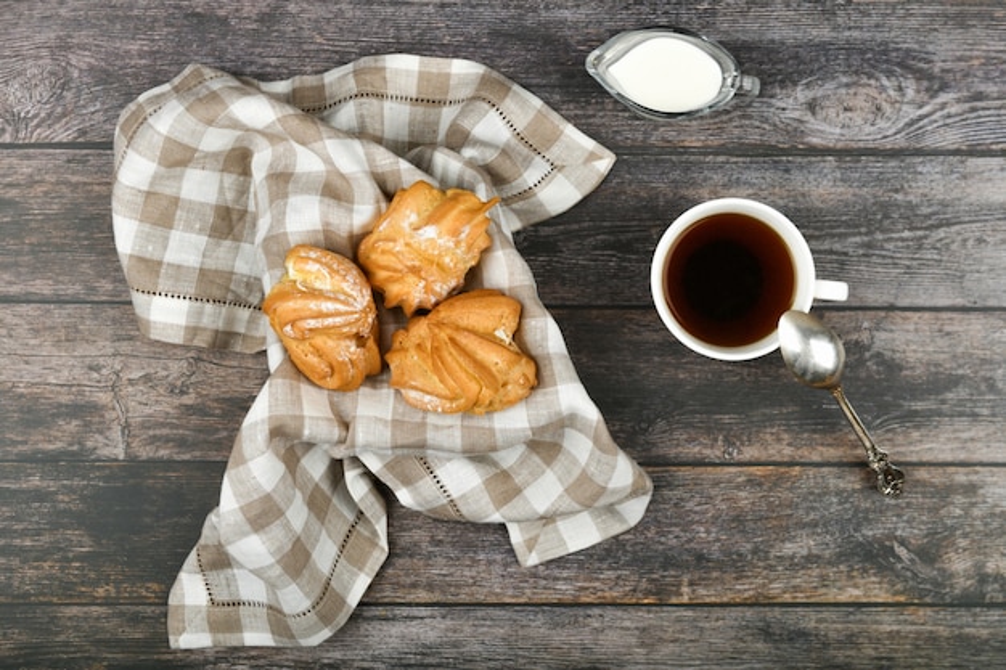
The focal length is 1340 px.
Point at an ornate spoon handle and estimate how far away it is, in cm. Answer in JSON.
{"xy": [873, 452], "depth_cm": 75.0}
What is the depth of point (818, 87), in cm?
77.4
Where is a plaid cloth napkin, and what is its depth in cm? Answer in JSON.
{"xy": [301, 431], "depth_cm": 71.7}
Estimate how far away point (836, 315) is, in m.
0.769
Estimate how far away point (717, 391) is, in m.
0.771
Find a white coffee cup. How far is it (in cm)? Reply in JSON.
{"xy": [733, 278], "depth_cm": 73.6}
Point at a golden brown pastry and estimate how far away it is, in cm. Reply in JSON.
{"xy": [463, 355], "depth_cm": 69.6}
